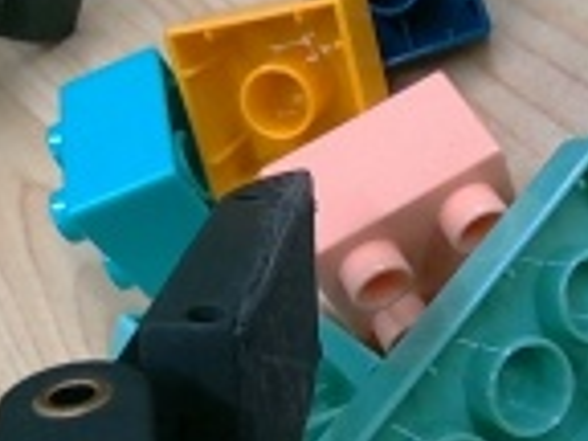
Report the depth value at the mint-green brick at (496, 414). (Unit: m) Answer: 0.112 meters
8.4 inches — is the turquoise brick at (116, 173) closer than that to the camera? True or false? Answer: True
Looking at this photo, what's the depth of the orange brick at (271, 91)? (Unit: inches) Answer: 6.2 inches
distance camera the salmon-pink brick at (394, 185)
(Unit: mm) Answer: 123 millimeters
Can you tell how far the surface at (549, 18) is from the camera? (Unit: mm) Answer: 172 millimeters
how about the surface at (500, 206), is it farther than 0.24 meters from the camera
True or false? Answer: False
